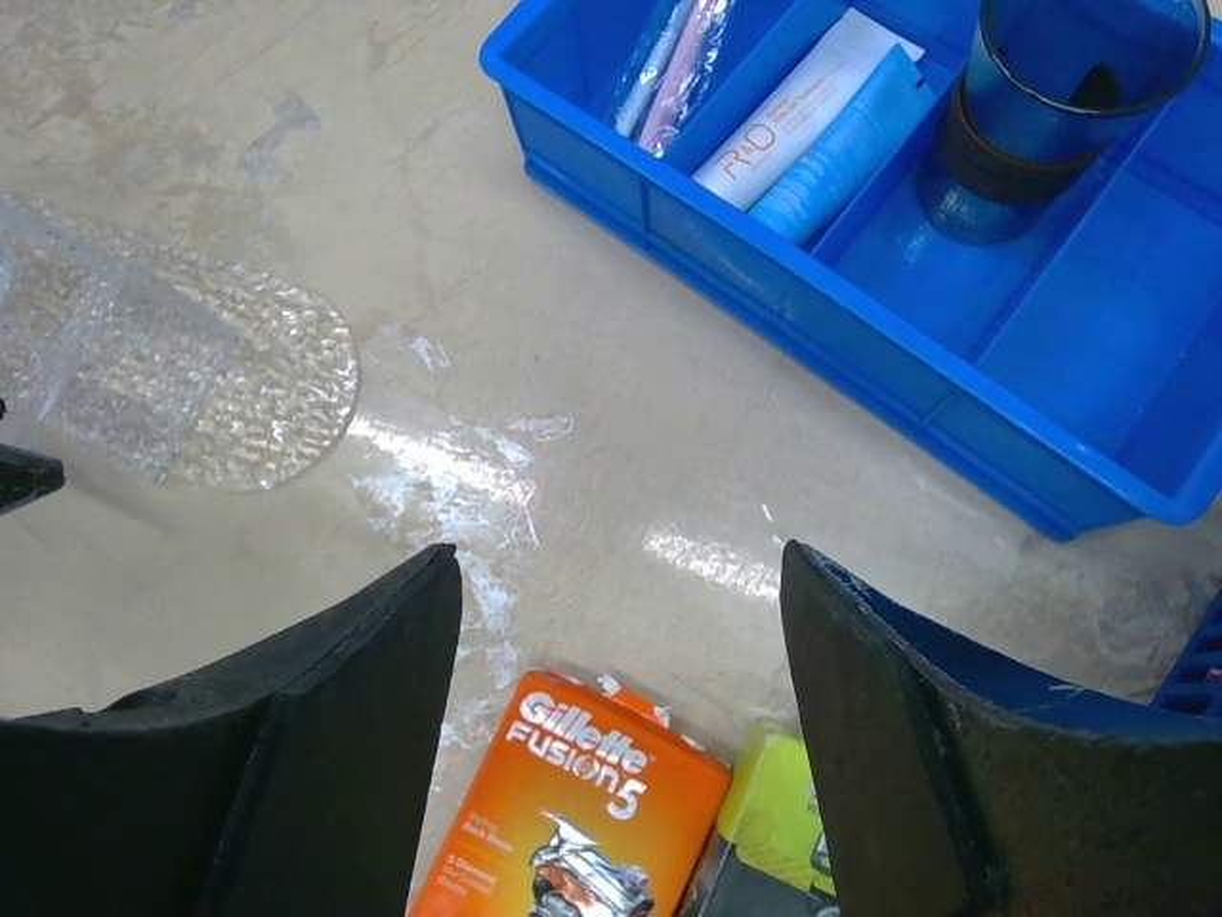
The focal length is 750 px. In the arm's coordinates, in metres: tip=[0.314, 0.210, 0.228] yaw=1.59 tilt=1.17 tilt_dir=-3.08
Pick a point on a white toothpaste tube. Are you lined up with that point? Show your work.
White toothpaste tube: at (791, 119)
Going straight down, the gripper lands at: (665, 636)
Gap right in the image ≈ 0.068 m
Gap up in the image ≈ 0.249 m
Image right, in the arm's axes = (cos(yaw), sin(yaw)) = (cos(1.59), sin(1.59)) = (-0.019, 1.000)
Image up, in the arm's axes = (-sin(yaw), cos(yaw)) = (-1.000, -0.019)
Move = gap right * image right + gap up * image up = 0.068 * (-0.019, 1.000) + 0.249 * (-1.000, -0.019) = (-0.250, 0.063) m
Target = tip + move = (0.314, 0.210) + (-0.250, 0.063) = (0.064, 0.273) m
Length of the move = sqrt((-0.250)^2 + 0.063^2) = 0.258 m
Lined up (within 0.02 m)? 0.258 >= 0.02, so no
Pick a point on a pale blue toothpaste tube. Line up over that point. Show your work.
Pale blue toothpaste tube: at (892, 100)
Going straight down, the gripper lands at: (665, 636)
Gap right in the image ≈ 0.119 m
Gap up in the image ≈ 0.262 m
Image right, in the arm's axes = (cos(yaw), sin(yaw)) = (cos(1.59), sin(1.59)) = (-0.019, 1.000)
Image up, in the arm's axes = (-sin(yaw), cos(yaw)) = (-1.000, -0.019)
Move = gap right * image right + gap up * image up = 0.119 * (-0.019, 1.000) + 0.262 * (-1.000, -0.019) = (-0.264, 0.114) m
Target = tip + move = (0.314, 0.210) + (-0.264, 0.114) = (0.050, 0.324) m
Length of the move = sqrt((-0.264)^2 + 0.114^2) = 0.288 m
Lined up already (within 0.02 m)? 0.288 >= 0.02, so no
